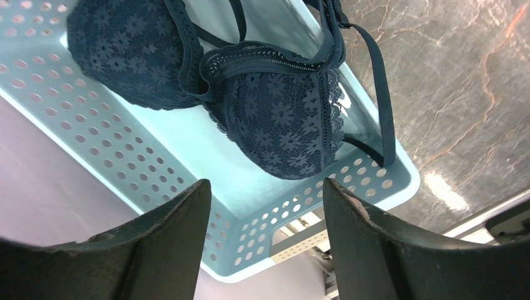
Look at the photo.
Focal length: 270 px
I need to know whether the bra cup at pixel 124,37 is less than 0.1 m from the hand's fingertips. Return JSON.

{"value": false}

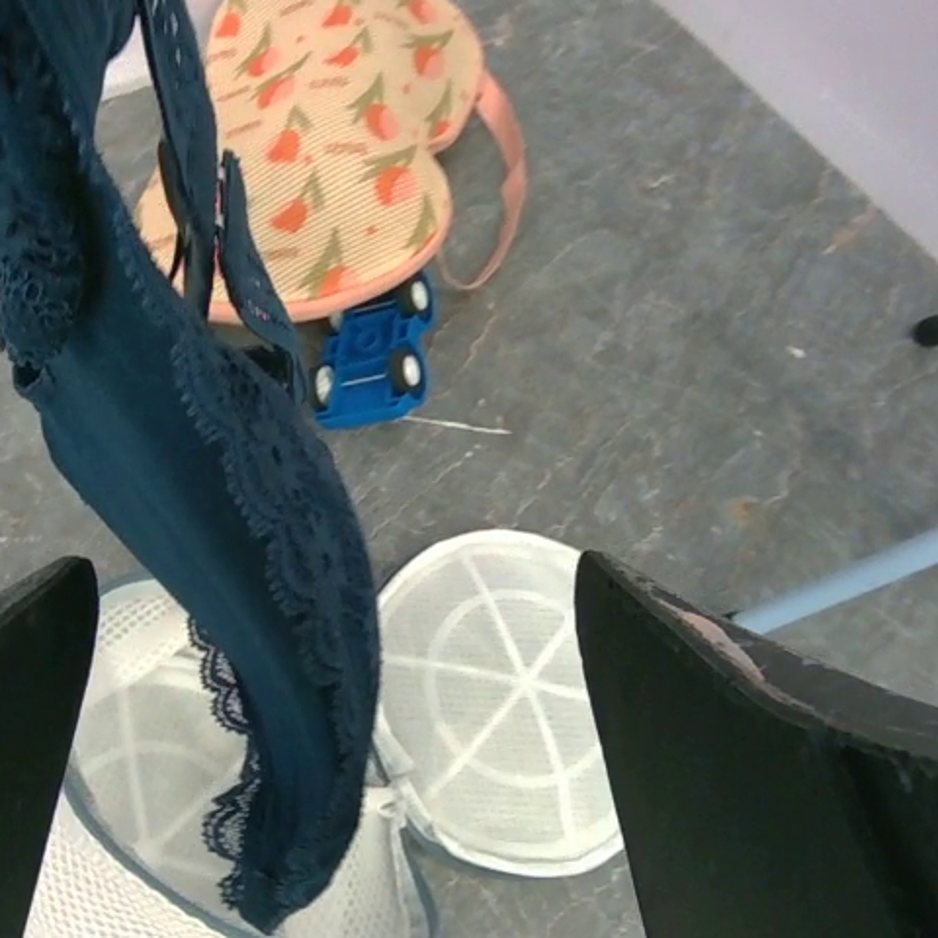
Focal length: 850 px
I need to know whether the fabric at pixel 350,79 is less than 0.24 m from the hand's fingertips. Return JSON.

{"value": false}

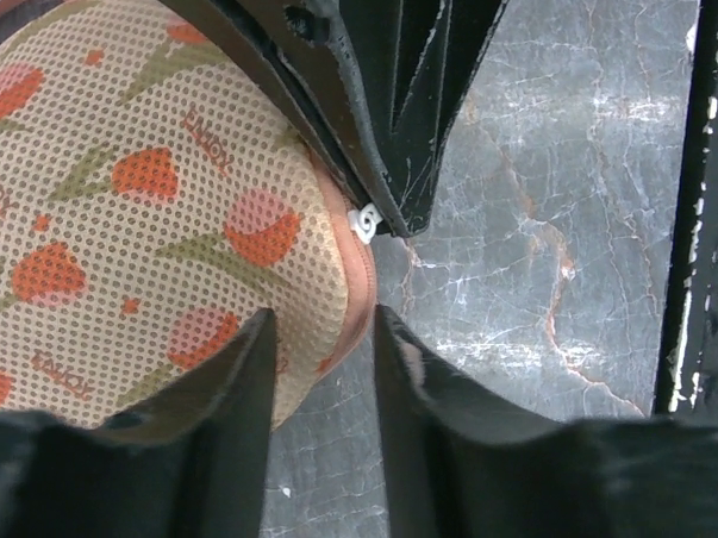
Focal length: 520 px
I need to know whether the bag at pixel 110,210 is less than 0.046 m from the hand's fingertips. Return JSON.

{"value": false}

